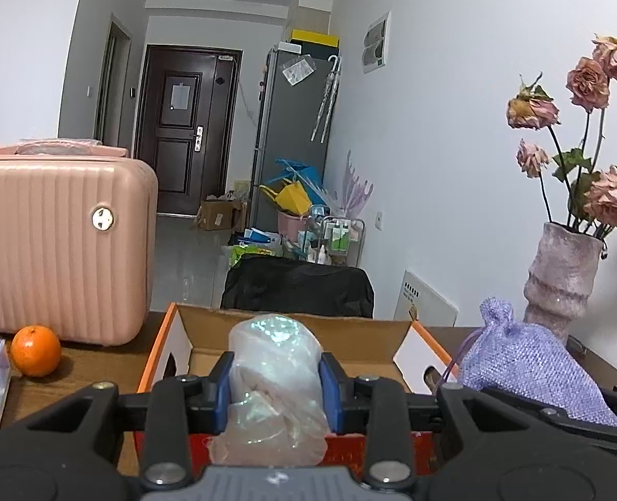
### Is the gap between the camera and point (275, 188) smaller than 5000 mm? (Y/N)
Y

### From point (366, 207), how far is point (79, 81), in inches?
About 89.8 in apart.

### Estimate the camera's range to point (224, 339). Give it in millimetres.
Depth: 481 mm.

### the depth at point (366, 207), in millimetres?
The camera is 2158 mm from point (366, 207).

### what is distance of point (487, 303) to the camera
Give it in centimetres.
24.9 cm.

